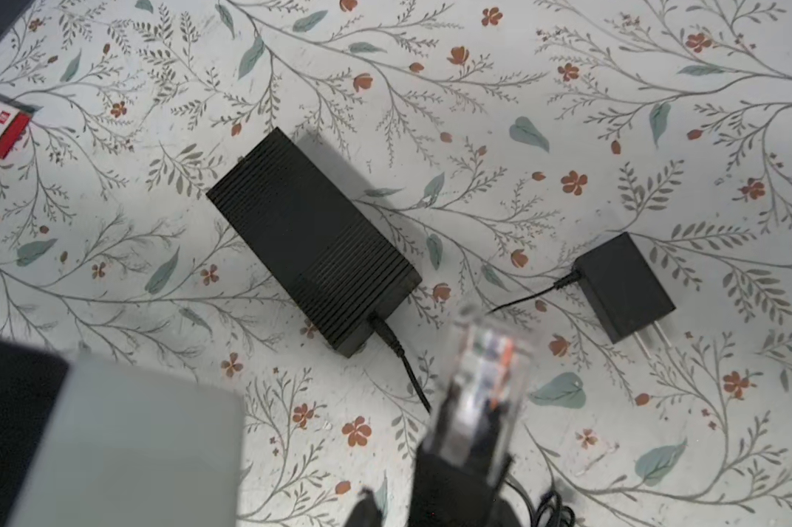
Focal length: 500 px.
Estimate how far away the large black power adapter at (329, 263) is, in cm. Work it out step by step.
True size ≈ 14.2 cm
Endpoints: (235, 165), (383, 318)
Apparent size = √((383 - 235)² + (318 - 165)²) = 213 px
Depth = focal length · true size / apparent size = 500 · 14.2 / 213 = 33.3 cm
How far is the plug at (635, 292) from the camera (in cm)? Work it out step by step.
True size ≈ 3.9 cm
Endpoints: (597, 316), (658, 278)
Apparent size = √((658 - 597)² + (316 - 278)²) = 72 px
Depth = focal length · true size / apparent size = 500 · 3.9 / 72 = 27.1 cm
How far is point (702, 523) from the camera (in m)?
0.259
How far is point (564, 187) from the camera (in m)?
0.328
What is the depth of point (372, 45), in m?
0.386
